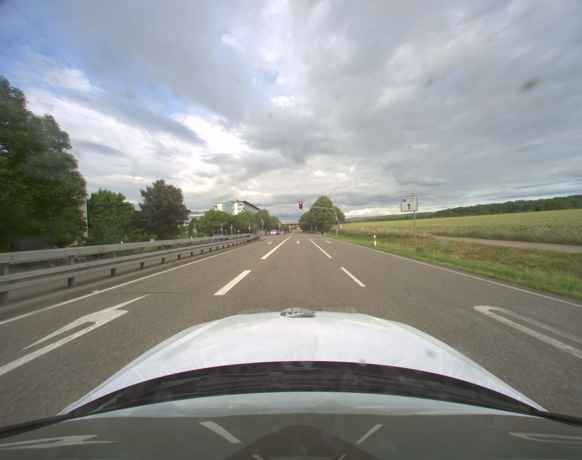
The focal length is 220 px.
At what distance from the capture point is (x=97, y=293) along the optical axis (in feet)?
18.3

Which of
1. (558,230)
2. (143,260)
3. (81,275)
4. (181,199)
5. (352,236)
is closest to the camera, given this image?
(81,275)

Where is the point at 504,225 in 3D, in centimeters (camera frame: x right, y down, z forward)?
(1783, -29, 1852)

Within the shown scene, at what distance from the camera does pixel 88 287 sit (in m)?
5.70

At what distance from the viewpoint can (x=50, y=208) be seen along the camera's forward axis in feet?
54.8

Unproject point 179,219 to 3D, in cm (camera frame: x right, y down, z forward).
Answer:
(-1670, -137, 3141)

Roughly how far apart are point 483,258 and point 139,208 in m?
36.5

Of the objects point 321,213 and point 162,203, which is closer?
point 162,203

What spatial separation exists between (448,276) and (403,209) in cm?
826

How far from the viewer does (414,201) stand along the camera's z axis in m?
13.9

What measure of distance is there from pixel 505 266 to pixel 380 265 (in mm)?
5285

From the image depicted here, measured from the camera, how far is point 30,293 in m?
5.46

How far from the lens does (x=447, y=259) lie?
32.9ft

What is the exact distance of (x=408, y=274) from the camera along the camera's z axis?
23.5ft

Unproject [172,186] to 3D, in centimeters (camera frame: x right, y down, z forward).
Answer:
(-1761, -594, 3127)

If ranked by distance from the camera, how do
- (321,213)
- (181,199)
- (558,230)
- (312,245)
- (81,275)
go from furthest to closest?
1. (321,213)
2. (181,199)
3. (312,245)
4. (558,230)
5. (81,275)

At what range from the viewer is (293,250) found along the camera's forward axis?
15653 millimetres

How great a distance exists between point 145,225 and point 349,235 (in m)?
32.9

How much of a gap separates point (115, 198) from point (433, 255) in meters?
57.2

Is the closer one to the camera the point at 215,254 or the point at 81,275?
the point at 81,275

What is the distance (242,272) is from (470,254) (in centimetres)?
1214

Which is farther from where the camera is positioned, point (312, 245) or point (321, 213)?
point (321, 213)

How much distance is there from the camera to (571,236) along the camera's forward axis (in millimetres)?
11437
